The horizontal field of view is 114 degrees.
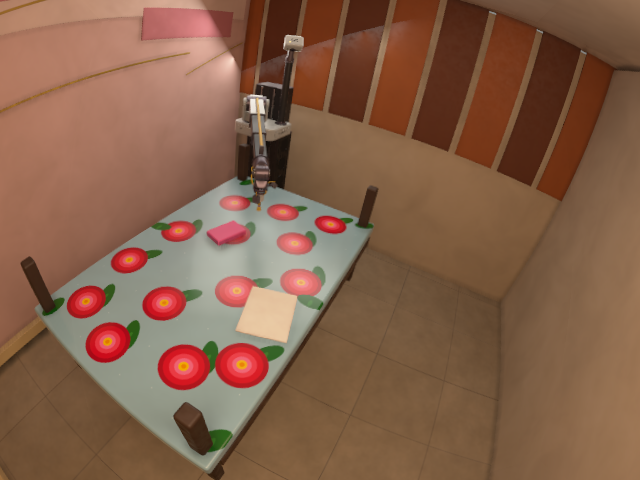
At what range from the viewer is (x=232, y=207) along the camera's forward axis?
5.718 feet

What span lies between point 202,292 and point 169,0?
6.118 ft

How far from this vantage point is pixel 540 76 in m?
1.641

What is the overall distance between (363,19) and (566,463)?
2875mm

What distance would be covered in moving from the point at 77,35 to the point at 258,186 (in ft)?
4.454

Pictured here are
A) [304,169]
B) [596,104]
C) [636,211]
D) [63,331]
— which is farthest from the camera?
[304,169]

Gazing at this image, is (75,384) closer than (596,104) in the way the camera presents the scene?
Yes

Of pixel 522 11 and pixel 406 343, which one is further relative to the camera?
pixel 406 343

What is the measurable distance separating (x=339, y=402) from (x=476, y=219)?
1.728 metres

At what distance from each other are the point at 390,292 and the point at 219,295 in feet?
5.338

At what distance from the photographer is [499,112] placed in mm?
1904

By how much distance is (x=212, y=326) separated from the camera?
109.1cm

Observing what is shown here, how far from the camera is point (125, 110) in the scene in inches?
66.36

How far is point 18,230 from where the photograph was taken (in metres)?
1.243

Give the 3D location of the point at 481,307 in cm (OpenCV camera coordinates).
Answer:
(140.8, 58.9, 252.6)

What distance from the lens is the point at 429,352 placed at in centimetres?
206.8

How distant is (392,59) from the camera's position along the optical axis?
204.6cm

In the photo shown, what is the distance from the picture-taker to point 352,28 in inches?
80.10

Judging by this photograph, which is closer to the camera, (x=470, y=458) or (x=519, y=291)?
(x=470, y=458)

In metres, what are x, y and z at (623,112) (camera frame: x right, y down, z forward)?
(1.828, -0.768, 1.212)

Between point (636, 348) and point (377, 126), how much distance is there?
7.203 feet

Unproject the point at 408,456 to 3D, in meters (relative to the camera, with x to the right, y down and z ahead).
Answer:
(0.483, 1.182, 1.439)

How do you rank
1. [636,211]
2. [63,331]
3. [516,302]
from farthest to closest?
[516,302]
[636,211]
[63,331]
